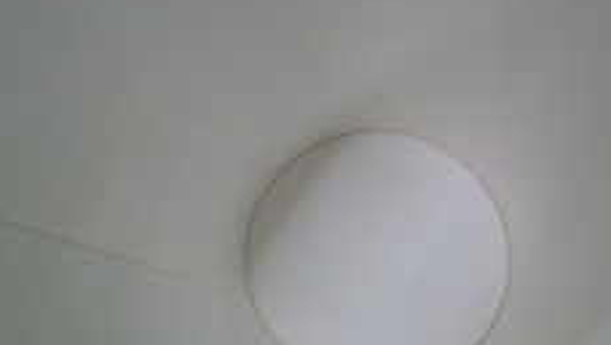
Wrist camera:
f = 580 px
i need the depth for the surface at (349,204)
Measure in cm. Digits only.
13.2
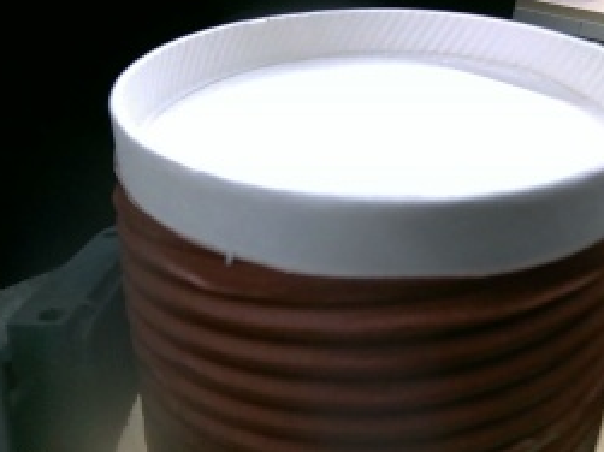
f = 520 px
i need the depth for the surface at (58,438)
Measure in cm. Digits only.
7.1
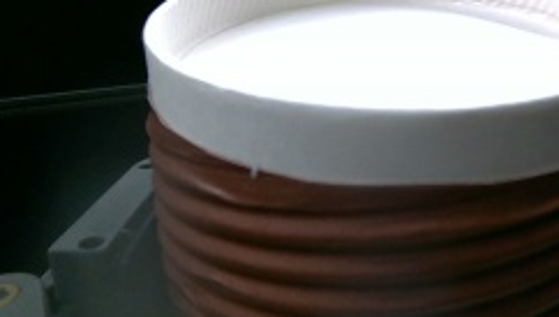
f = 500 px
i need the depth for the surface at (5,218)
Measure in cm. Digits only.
117.1
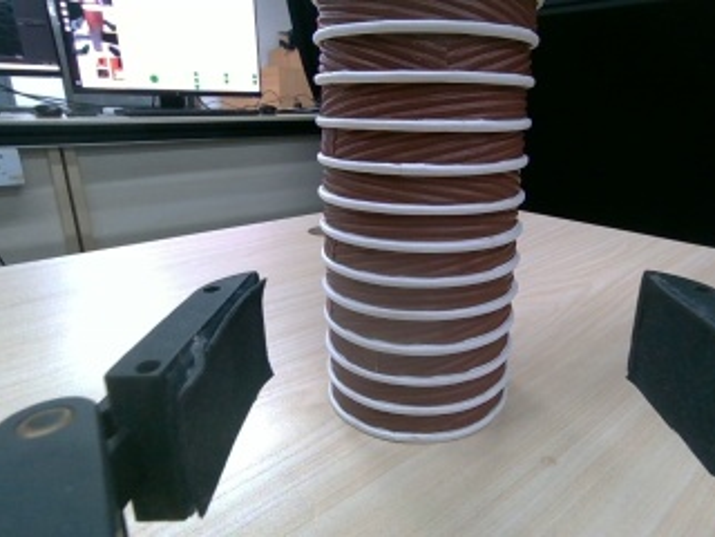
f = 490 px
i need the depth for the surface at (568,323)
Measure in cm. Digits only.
30.3
